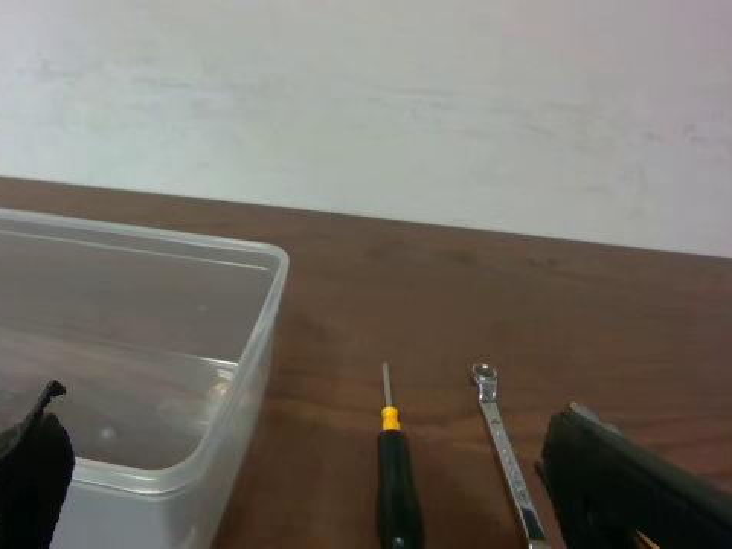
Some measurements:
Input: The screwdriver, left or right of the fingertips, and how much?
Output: 5.0 centimetres right
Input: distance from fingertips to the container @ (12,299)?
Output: 34.1 centimetres
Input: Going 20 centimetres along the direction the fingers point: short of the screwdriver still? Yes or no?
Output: no
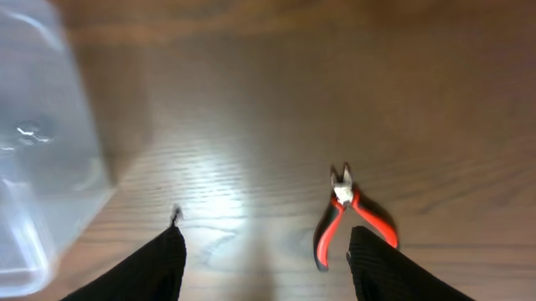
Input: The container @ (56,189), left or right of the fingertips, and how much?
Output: 19.5 centimetres left
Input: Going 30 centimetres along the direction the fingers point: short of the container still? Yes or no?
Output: no
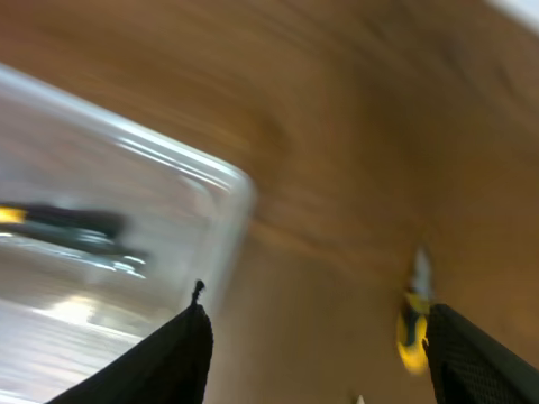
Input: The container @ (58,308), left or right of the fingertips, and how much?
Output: 22.3 centimetres left
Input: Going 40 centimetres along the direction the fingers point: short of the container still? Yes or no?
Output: no
